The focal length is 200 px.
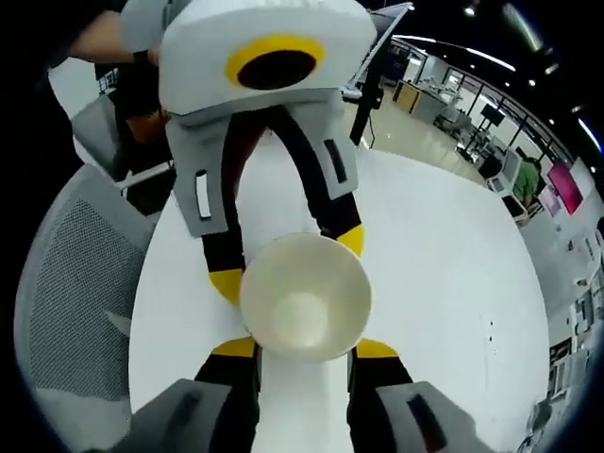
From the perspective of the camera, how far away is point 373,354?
0.082m

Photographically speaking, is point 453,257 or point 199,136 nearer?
point 199,136

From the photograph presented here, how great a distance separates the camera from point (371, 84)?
35.6 cm

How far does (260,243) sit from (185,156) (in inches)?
7.50

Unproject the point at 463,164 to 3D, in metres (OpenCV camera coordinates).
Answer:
(2.872, -1.389, 2.502)

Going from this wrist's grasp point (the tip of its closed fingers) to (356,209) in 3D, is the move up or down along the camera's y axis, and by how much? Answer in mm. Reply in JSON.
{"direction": "up", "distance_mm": 75}

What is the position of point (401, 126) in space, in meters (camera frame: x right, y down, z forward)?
(1.640, -1.930, 2.631)

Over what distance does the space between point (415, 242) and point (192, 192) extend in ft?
1.104

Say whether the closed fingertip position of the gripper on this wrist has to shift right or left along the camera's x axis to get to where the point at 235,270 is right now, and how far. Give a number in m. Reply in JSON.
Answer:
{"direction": "left", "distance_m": 0.050}

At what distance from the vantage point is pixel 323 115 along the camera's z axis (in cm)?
8.8

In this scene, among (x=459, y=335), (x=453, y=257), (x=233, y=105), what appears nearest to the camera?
(x=233, y=105)

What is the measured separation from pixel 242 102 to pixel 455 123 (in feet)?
17.446

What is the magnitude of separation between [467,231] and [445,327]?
0.885 feet

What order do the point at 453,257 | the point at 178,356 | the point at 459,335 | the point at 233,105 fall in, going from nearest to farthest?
the point at 233,105
the point at 178,356
the point at 459,335
the point at 453,257

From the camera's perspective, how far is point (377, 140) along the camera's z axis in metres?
2.096

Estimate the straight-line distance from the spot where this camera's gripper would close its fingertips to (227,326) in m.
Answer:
0.127

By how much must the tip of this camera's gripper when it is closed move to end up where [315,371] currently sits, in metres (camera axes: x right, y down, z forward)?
(0.002, 0.087, 0.058)

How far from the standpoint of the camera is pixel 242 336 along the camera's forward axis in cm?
19.6

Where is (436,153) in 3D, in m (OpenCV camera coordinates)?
(2.065, -1.381, 2.362)

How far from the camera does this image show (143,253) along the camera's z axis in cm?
25.0

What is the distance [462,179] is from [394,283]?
1.910 ft

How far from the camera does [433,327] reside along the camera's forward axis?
0.748ft

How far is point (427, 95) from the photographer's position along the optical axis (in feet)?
8.691

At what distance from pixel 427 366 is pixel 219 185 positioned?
31.0 cm

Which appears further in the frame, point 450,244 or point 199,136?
point 450,244

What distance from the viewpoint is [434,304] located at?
24.9cm

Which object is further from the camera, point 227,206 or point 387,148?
point 387,148
